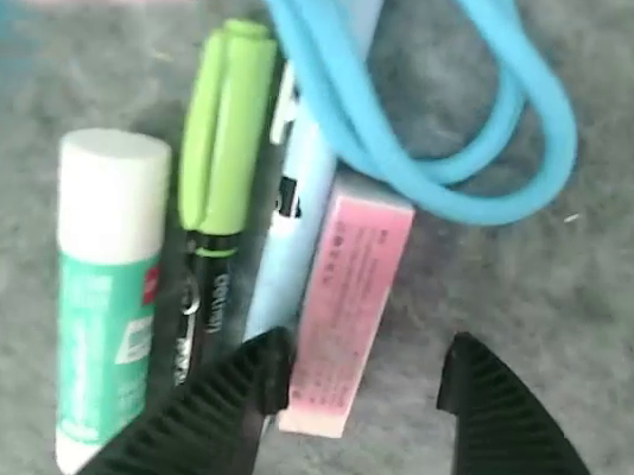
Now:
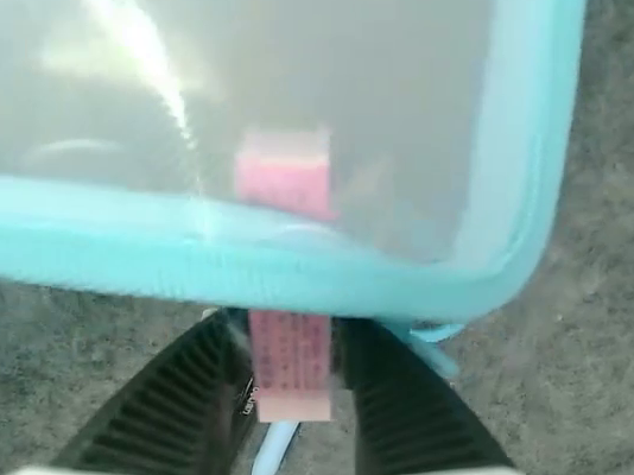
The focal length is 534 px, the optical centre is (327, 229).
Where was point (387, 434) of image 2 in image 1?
on the gripper
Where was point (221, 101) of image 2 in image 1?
out of view
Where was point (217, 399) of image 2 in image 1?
on the gripper
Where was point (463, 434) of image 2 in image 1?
on the gripper
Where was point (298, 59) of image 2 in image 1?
out of view
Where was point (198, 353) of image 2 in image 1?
on the gripper
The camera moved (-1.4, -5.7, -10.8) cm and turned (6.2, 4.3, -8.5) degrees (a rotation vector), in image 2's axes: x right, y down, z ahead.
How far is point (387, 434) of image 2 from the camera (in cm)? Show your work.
Match in image 1: it moves with the camera, so can't triangulate
Estimated depth ≈ 9.0 cm
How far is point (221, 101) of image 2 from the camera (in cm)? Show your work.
Match in image 1: out of view, so can't triangulate
Estimated depth ≈ 17.4 cm
